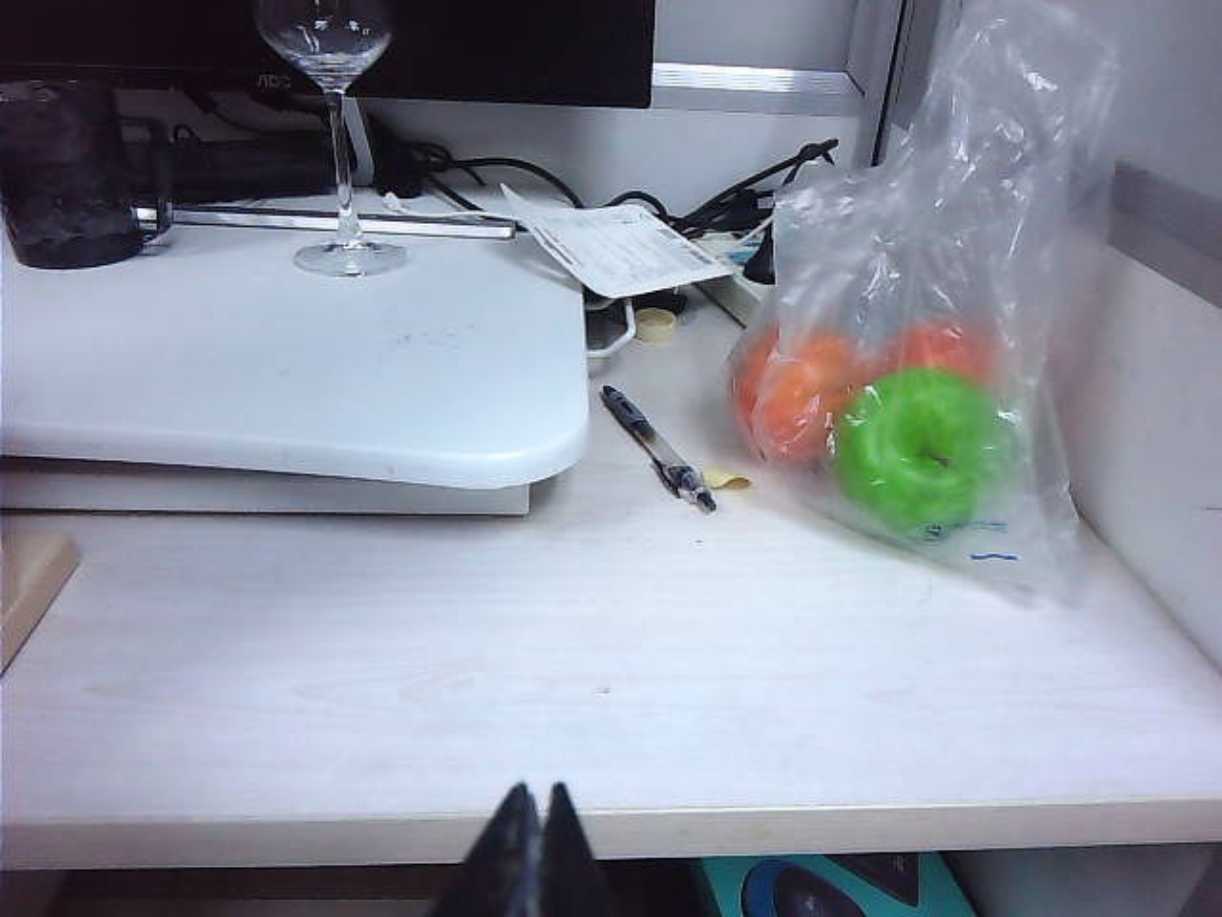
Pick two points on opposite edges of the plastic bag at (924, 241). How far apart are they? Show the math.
Physical size ≈ 22.5 cm
Opposite edges: (895, 545), (943, 45)
Apparent size = √((943 - 895)² + (545 - 45)²) = 502 px
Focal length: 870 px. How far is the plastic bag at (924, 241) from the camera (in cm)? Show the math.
Distance from the camera = focal length · physical size / apparent size = 870 · 22.5 / 502 = 39.0 cm
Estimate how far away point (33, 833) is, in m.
0.27
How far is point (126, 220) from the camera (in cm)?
54.8
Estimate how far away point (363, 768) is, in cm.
29.4
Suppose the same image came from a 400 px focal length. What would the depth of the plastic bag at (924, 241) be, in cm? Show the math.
Distance from the camera = focal length · physical size / apparent size = 400 · 22.5 / 502 = 17.9 cm
